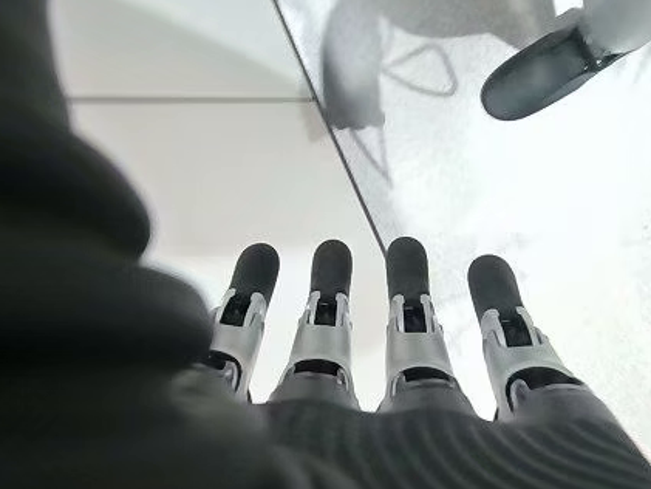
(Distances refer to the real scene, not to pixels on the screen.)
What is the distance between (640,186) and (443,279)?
238mm

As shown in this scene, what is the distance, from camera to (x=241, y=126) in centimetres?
36.1

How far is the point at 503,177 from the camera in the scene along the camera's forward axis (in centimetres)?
53.6

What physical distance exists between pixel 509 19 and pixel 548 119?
114mm

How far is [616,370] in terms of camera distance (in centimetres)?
55.9

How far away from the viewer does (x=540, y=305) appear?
0.564 m

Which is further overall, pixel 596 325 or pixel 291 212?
pixel 596 325

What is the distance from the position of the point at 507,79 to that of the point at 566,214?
169 mm

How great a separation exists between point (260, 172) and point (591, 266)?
41.2 centimetres

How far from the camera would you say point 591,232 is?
1.730 ft

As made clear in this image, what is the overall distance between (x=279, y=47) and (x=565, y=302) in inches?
17.24

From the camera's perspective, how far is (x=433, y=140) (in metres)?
0.544

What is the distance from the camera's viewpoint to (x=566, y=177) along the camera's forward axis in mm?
519

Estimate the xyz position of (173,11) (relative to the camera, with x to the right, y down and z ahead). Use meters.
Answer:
(-0.108, -0.165, 0.334)

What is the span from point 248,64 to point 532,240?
377 millimetres

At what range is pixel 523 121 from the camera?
1.694 feet

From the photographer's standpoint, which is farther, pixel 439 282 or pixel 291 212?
pixel 439 282

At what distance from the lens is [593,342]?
0.558m

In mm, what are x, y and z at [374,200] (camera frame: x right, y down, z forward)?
(62, -55, 580)

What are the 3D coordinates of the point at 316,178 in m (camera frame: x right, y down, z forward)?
(-0.009, -0.061, 0.432)
